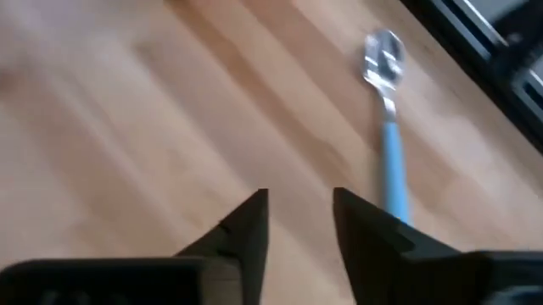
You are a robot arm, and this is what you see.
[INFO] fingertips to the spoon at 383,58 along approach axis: 13.2 centimetres
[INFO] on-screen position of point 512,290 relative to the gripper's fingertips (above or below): below
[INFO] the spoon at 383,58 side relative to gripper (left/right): right
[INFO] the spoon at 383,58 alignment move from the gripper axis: right: 7.4 centimetres, up: 4.9 centimetres
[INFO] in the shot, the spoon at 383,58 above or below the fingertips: above
